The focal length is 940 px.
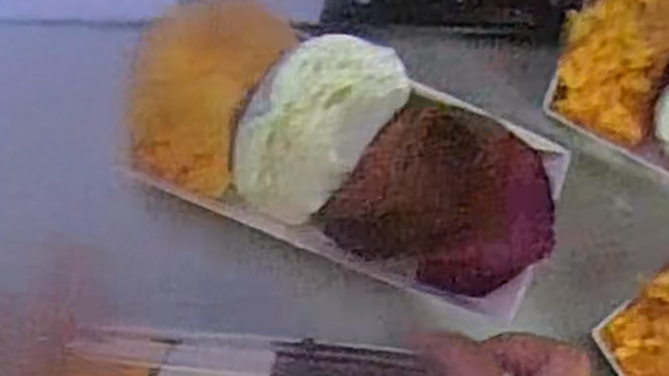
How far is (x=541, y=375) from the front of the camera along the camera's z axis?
1.266 feet

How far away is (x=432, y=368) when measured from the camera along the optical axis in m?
0.39

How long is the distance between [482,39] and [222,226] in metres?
0.15

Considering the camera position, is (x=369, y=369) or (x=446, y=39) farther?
(x=446, y=39)

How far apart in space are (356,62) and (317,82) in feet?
0.07

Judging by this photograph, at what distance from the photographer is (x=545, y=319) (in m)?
0.43

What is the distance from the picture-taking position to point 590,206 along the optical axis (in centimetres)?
43.7

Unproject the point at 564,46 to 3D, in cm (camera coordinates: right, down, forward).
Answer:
(10.5, -6.4, 43.7)

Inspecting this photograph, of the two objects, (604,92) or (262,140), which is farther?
(604,92)

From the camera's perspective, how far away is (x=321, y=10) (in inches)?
17.43

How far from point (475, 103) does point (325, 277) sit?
0.354 ft

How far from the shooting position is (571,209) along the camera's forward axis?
1.419 ft

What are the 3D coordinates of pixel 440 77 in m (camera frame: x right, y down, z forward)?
(0.050, -0.052, 0.445)

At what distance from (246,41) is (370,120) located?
0.208 ft

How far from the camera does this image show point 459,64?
447mm

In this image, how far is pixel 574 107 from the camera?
435 mm

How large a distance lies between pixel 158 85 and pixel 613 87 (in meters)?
0.21

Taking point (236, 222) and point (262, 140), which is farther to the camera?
point (236, 222)

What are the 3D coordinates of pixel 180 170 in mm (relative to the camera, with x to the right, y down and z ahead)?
(-69, -8, 420)

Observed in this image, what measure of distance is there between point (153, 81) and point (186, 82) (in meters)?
0.01

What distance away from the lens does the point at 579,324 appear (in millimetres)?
433
